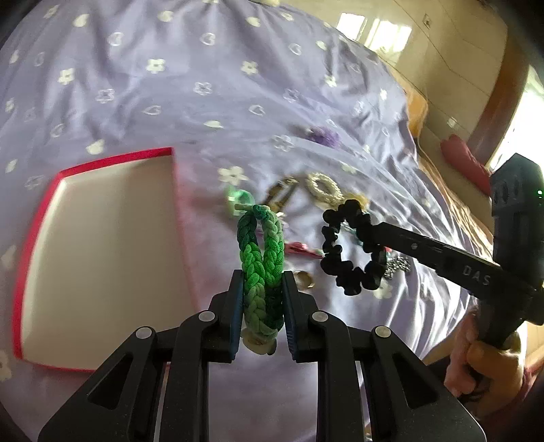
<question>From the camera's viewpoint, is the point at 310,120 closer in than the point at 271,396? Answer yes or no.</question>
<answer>no</answer>
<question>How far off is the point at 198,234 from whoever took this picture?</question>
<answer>227mm</answer>
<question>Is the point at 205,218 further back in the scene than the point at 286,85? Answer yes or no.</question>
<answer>no</answer>
